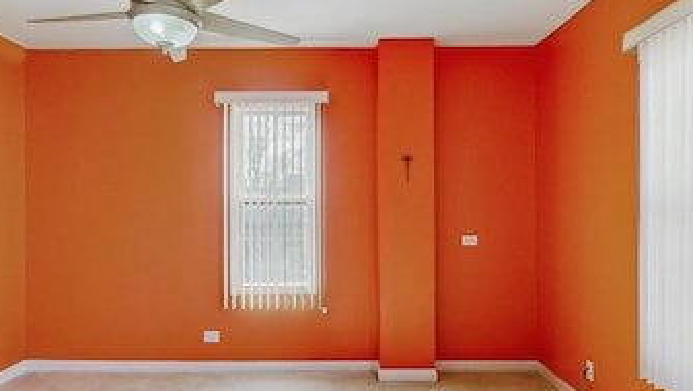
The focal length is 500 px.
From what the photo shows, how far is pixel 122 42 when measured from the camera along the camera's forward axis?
4.04m

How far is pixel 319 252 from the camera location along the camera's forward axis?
4.14m

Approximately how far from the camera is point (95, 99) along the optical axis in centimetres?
420

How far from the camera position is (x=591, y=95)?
3333 millimetres

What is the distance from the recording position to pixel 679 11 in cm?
223

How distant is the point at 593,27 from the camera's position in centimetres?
332

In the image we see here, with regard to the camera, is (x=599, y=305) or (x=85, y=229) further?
(x=85, y=229)

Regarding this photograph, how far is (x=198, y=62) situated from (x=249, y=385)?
8.70ft

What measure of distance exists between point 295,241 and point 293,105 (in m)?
1.12

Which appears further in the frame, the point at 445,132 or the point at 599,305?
the point at 445,132

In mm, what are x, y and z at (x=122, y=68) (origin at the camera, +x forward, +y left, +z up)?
(4205, 1901, 1063)

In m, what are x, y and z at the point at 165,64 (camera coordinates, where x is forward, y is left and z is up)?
(4.22, 1.54, 1.10)

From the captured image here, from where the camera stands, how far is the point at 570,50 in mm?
3637

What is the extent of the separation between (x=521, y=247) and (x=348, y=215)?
4.82ft

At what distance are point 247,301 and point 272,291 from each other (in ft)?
0.74

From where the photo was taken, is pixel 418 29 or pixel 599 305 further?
pixel 418 29

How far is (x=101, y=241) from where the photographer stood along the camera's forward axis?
4185 millimetres

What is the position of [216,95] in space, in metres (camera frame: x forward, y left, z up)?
(4.12, 1.08, 0.82)

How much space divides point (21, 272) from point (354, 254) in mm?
2790

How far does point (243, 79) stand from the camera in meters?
4.21

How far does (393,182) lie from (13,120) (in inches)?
124
